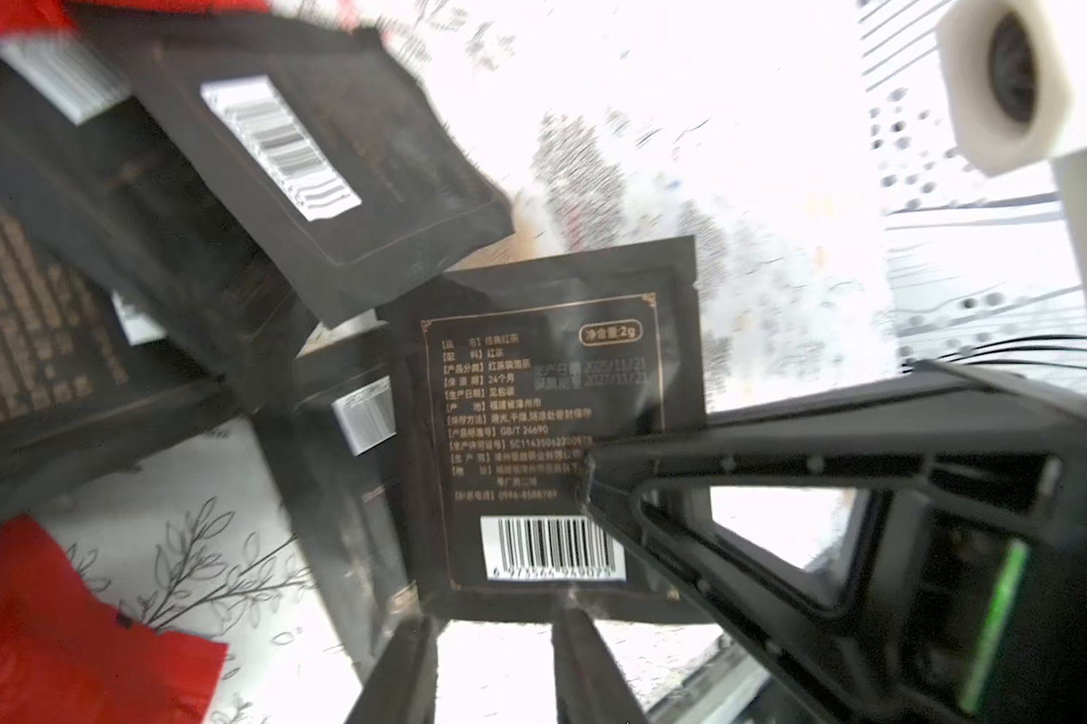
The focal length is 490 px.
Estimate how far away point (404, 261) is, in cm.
11.8
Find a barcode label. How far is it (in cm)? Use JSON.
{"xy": [247, 104], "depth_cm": 11.0}
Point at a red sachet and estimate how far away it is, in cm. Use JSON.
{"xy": [32, 689], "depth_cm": 8.5}
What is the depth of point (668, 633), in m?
0.228
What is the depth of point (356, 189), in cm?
12.0
